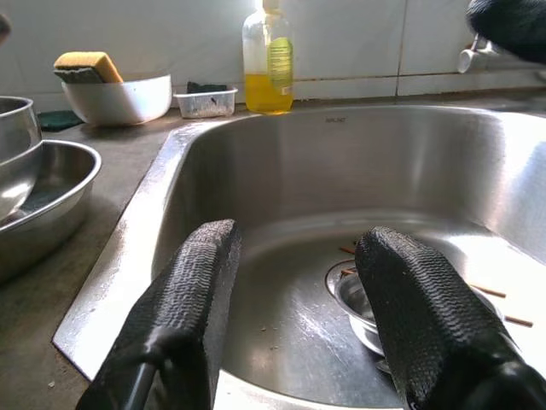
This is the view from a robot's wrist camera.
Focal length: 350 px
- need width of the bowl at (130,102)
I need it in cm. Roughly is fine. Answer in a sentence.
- From the image, the width of the bowl at (130,102) is estimated at 5 centimeters.
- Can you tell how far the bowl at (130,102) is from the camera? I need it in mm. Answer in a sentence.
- The camera sees the bowl at (130,102) at a depth of 409 millimeters.
